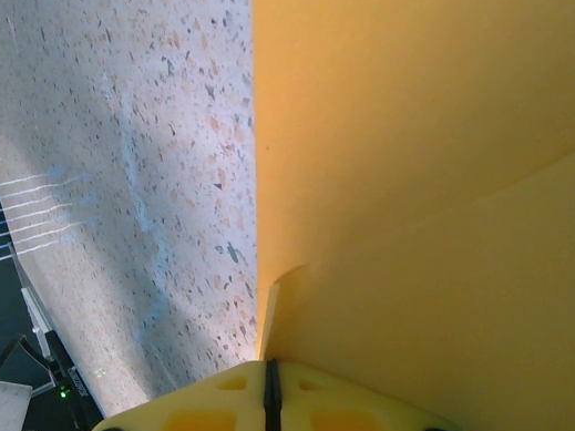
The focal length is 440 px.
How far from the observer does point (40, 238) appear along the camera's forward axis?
1.129ft

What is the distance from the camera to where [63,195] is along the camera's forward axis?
0.228m

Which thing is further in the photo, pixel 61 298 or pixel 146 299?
pixel 61 298

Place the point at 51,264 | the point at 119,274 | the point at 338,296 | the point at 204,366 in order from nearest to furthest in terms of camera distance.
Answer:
the point at 338,296 < the point at 204,366 < the point at 119,274 < the point at 51,264

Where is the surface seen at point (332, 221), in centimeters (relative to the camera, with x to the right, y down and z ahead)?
(0.7, 0.1, 7.0)

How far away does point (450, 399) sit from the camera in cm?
6.2

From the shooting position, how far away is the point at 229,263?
0.342ft

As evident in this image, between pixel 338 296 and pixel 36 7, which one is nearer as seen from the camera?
pixel 338 296

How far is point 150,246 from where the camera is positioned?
0.475 ft

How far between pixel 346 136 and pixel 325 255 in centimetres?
2.1

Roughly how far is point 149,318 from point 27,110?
5.96 inches

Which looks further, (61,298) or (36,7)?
(61,298)

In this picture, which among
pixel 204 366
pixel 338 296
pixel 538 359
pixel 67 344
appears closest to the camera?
pixel 538 359

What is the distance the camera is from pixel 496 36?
0.146ft

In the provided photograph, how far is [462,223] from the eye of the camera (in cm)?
5.4

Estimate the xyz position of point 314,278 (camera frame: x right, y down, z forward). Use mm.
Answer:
(5, 11, 78)

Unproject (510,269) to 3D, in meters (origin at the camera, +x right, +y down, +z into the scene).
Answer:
(0.026, 0.006, 0.051)

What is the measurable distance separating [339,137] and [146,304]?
0.130 m

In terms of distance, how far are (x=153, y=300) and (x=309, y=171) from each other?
11.0cm

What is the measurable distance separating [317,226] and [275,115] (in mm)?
20

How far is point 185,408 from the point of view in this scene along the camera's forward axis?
0.068 meters

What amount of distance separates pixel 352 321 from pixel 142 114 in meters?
0.082

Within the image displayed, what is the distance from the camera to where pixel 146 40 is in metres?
0.104
